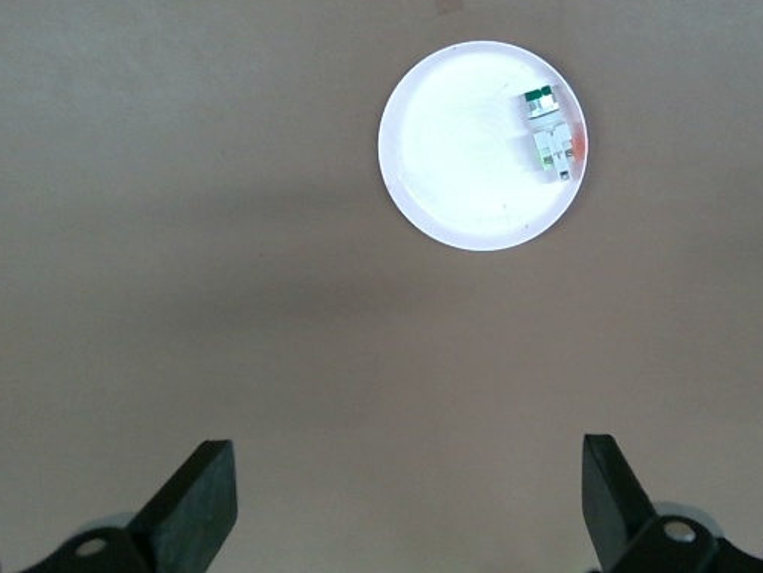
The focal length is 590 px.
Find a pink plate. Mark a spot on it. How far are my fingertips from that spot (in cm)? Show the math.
Where the fingertips would meet: pixel (413, 449), depth ≈ 16.4 cm
Pink plate: pixel (446, 158), depth ≈ 53.9 cm
Forward = object depth - fingertip depth = 53.9 - 16.4 = 37.5 cm
Right of the fingertips ≈ 0.7 cm
Down from the fingertips ≈ -12.4 cm
Straight-line distance = sqrt(forward^2 + right^2 + down^2) = sqrt(37.5^2 + 0.7^2 + (-12.4)^2) = 39.5 cm
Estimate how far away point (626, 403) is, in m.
0.588
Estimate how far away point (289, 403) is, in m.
0.613
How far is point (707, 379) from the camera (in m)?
0.576
